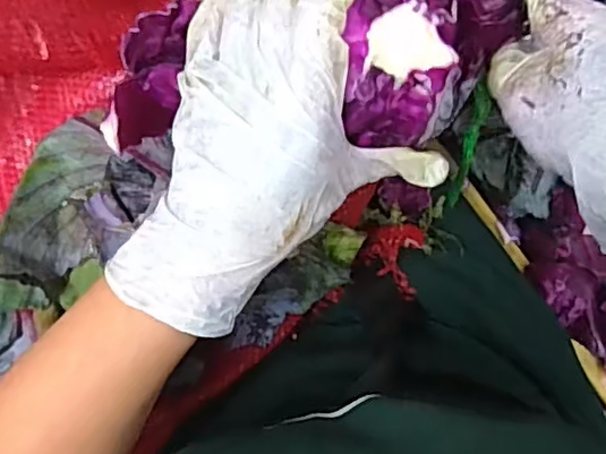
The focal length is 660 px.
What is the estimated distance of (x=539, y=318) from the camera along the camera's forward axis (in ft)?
1.62

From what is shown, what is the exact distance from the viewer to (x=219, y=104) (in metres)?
0.29

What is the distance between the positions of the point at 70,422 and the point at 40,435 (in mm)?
15

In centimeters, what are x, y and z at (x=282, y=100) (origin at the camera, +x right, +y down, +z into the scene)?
(-0.8, -5.6, 28.3)

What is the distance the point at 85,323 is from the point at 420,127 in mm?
179

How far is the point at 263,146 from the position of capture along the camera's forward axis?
28.4 centimetres

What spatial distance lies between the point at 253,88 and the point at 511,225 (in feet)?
1.31

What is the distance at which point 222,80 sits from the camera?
29.1 centimetres

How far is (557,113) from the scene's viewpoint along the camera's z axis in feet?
0.93

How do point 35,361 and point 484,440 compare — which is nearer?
point 484,440

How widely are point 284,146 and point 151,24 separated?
0.09 m

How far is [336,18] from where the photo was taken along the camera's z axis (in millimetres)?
276

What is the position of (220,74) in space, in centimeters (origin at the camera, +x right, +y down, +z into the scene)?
(-3.7, -6.9, 29.3)

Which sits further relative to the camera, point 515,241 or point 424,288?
point 515,241

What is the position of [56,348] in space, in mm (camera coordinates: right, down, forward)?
(-110, 53, 312)

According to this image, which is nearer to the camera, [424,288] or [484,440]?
[484,440]

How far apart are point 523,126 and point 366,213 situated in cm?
20.4

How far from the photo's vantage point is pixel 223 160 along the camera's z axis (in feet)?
0.95

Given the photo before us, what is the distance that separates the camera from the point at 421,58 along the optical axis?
0.30 m

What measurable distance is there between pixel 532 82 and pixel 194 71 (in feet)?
0.51

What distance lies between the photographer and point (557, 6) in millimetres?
285

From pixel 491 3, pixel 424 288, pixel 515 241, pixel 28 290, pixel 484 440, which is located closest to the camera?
pixel 484 440

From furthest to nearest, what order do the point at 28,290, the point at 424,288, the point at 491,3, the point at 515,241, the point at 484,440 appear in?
the point at 515,241
the point at 424,288
the point at 28,290
the point at 491,3
the point at 484,440
